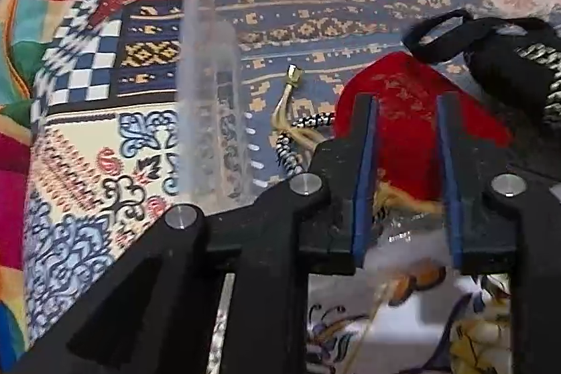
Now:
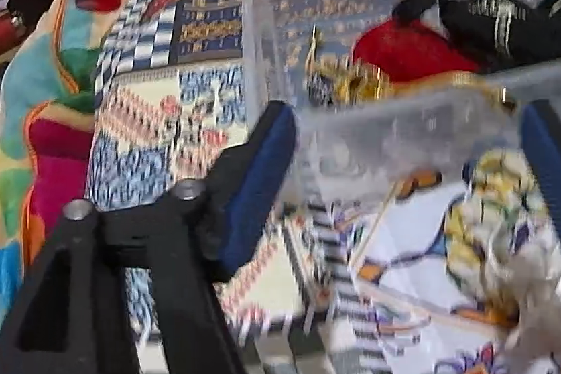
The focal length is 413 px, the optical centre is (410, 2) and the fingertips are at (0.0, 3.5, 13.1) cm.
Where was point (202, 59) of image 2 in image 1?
[147, 95]
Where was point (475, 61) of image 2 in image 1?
[507, 123]
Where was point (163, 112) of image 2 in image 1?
[100, 168]
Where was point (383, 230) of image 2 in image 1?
[373, 342]
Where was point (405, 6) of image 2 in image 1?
[416, 33]
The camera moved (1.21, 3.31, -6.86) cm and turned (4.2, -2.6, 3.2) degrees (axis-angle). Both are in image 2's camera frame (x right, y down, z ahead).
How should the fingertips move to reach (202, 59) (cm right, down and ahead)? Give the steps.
In image 1: (147, 95)
Lens distortion: too large to triangulate
Depth by eye ≈ 25.8 cm
Right of the camera ≈ -14.4 cm
Down from the camera ≈ 4.0 cm
Offset = (right, down, depth) − fingertips = (-14.4, 4.0, 25.8) − (0.0, 3.5, 13.1) = (-14.4, 0.5, 12.7) cm
Is that point where the fingertips would close? no
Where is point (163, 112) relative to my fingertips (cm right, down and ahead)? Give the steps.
In image 1: (100, 168)
Lens distortion: too large to triangulate
Depth by eye ≈ 21.7 cm
Right of the camera ≈ -15.4 cm
Down from the camera ≈ 6.9 cm
Offset = (right, down, depth) − fingertips = (-15.4, 6.9, 21.7) − (0.0, 3.5, 13.1) = (-15.4, 3.4, 8.6) cm
Is that point where the fingertips would close? no
